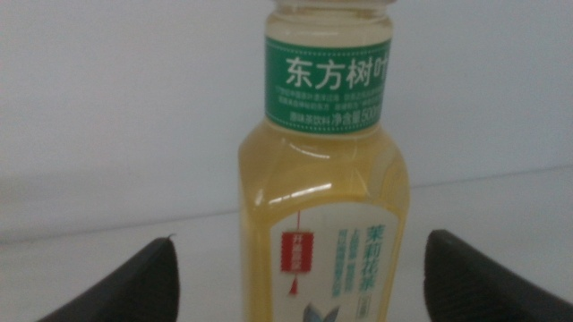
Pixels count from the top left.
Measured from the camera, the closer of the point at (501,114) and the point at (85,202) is the point at (85,202).
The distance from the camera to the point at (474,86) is 33.5 centimeters.
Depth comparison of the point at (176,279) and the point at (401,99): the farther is the point at (401,99).
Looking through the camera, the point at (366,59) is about 30.4 centimeters away.
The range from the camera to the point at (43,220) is 30.3 centimeters.
